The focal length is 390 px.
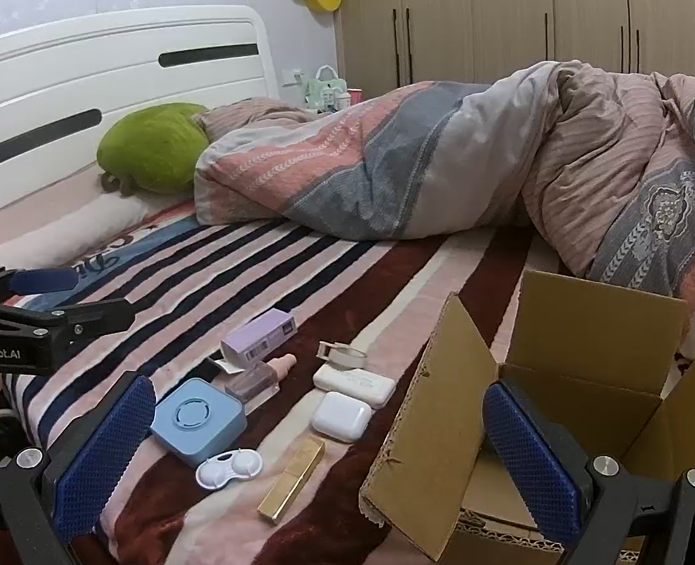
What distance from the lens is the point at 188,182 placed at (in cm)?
79.6

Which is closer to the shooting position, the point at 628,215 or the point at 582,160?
the point at 628,215

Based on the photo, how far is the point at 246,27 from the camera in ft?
4.535

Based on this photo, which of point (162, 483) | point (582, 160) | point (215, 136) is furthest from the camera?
point (215, 136)

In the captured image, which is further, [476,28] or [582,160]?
[476,28]

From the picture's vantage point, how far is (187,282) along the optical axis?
0.603 m

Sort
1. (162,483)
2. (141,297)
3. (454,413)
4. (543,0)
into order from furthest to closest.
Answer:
1. (543,0)
2. (141,297)
3. (162,483)
4. (454,413)

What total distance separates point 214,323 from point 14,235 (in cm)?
57.7

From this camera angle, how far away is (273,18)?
5.262 feet

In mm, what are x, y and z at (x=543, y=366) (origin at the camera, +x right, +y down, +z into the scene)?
(140, 60, 248)

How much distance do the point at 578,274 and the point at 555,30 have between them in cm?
170.9

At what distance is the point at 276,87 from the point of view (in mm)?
1621

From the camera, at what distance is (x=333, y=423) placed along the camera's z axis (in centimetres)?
34.8

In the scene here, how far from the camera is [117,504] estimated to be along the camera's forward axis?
27.8 centimetres

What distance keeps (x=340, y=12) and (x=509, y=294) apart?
7.216 ft

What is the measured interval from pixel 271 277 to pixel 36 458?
55.5cm

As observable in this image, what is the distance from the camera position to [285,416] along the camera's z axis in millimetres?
371

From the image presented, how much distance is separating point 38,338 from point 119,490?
26.2 cm

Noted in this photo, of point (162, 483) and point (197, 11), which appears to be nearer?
point (162, 483)

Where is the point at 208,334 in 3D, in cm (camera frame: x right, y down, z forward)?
(-18.3, 7.0, 49.0)

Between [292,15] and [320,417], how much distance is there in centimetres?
206.7

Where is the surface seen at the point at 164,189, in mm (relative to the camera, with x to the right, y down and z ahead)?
(-410, -208, 792)

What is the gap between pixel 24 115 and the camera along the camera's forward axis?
73.9 cm
